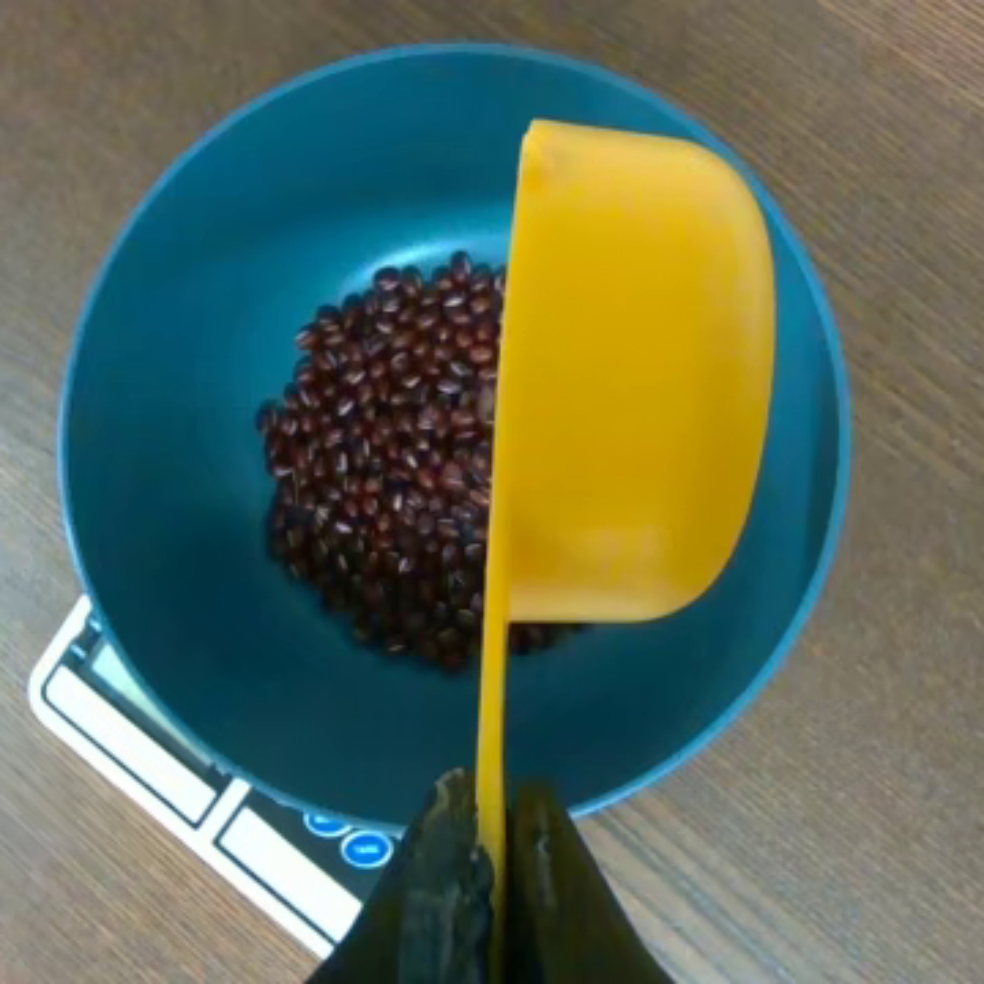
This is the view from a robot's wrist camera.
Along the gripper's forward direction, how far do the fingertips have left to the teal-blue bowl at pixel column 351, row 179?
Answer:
around 16.6 centimeters
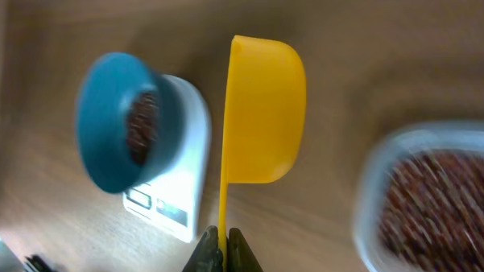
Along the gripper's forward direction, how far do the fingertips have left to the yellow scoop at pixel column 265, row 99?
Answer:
around 2.7 centimeters
